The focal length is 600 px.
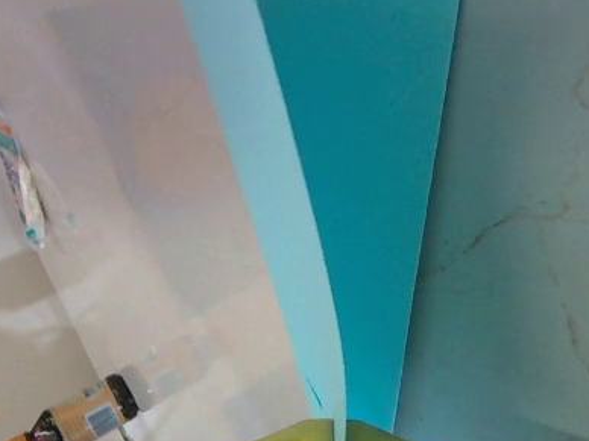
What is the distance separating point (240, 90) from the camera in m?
0.13

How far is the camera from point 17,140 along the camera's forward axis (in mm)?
453

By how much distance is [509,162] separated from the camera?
0.08 m

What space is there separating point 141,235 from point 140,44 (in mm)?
110

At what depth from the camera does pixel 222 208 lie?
0.585ft

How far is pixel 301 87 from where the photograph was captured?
96mm

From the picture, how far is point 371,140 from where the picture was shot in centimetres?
9.3

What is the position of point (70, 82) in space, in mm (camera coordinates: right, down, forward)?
(-96, -60, 264)

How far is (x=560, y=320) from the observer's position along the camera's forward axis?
0.285 feet

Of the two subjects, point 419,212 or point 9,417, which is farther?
point 9,417

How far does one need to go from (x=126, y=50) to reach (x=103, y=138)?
7.4 cm

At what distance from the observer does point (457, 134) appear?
8.9cm

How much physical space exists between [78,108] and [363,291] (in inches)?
8.04

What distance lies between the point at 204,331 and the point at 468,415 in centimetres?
15.3

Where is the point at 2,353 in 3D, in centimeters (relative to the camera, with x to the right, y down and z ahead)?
(-32.8, 15.1, 68.2)

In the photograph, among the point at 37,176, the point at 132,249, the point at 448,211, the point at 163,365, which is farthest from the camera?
the point at 37,176

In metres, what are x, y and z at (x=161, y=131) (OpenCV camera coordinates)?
(-0.042, -0.029, 0.194)

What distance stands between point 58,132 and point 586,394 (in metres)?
0.30

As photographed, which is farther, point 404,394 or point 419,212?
point 404,394

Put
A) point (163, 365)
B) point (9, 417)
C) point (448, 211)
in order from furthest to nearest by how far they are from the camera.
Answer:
point (9, 417) → point (163, 365) → point (448, 211)

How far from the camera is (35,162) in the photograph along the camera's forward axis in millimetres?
433

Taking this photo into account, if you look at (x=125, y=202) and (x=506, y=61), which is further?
(x=125, y=202)

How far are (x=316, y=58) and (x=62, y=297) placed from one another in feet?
2.05
